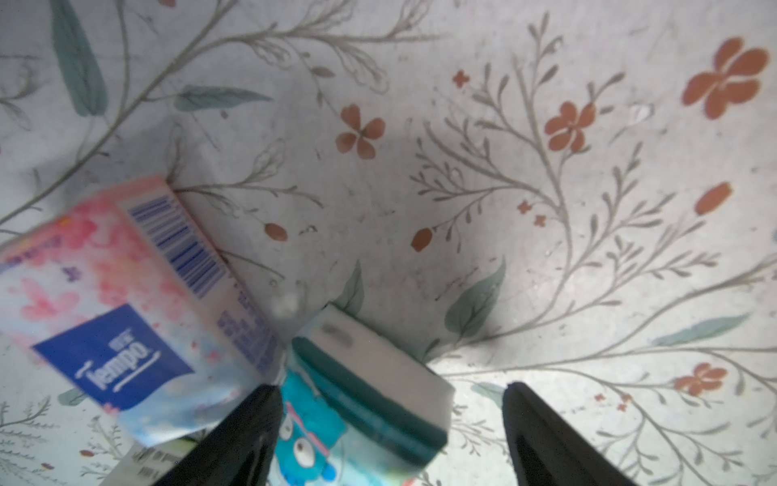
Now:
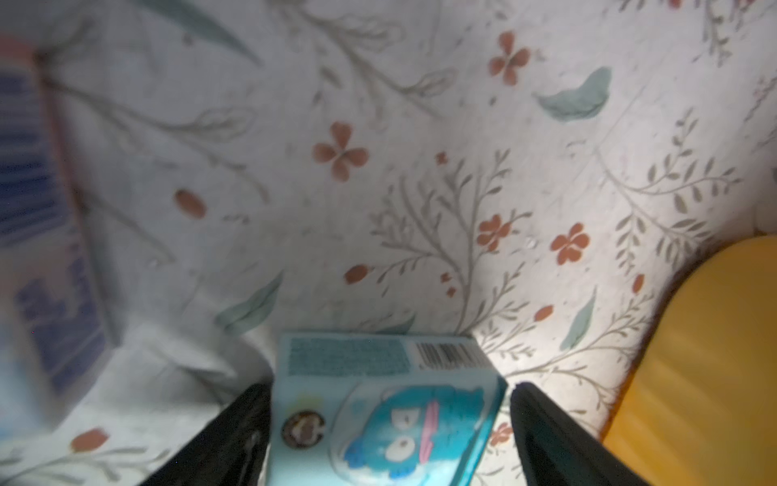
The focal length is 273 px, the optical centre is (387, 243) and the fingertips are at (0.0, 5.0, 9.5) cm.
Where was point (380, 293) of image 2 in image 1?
[454, 250]
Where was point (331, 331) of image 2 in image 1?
[421, 300]
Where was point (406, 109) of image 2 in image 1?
[399, 53]
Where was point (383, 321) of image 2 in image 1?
[470, 277]
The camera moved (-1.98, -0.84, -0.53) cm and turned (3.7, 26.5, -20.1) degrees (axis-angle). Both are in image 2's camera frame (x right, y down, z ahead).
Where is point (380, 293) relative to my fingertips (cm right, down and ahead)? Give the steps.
In image 1: (454, 250)
Lens distortion: small
With the camera's turn undone = (454, 250) rotated by (-3.7, -26.5, 20.1) degrees = (318, 268)
Parallax in x = 318 − 380 = -62 px
Pixels from centre = 318 − 387 = -69 px
Depth = (focal length × move right − pixels from centre × move ahead) / parallax = (273 × (-1.98) − (-69) × (-0.53)) / (-62) = (-540.54 − 36.57) / (-62) = -577.11 / (-62) = 9.3 cm
Right of the camera = (x − centre x) × depth / focal length = (380 − 387) × 9.3 / 273 = -0.2 cm
Down from the camera = (y − centre y) × depth / focal length = (293 − 243) × 9.3 / 273 = 1.7 cm
From the fingertips = (right, down, depth) − fingertips = (-0.2, 1.7, 9.3) − (0.0, 5.0, 9.5) = (-0.2, -3.3, -0.2) cm
Would closing now pinch that exact spot? no
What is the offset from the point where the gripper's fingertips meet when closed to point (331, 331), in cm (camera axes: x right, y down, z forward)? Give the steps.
In image 1: (421, 300)
Lens distortion: small
With the camera's turn undone = (421, 300) rotated by (-3.7, -26.5, 20.1) degrees = (265, 309)
Parallax in x = 265 − 331 = -66 px
Pixels from centre = 265 − 387 = -122 px
Depth = (focal length × move right − pixels from centre × move ahead) / parallax = (273 × (-1.98) − (-122) × (-0.53)) / (-66) = (-540.54 − 64.66) / (-66) = -605.2 / (-66) = 9.2 cm
Right of the camera ≈ -1.9 cm
Down from the camera ≈ 2.8 cm
From the fingertips = (right, down, depth) − fingertips = (-1.9, 2.8, 9.2) − (0.0, 5.0, 9.5) = (-1.9, -2.2, -0.3) cm
Would closing now pinch that exact spot? no
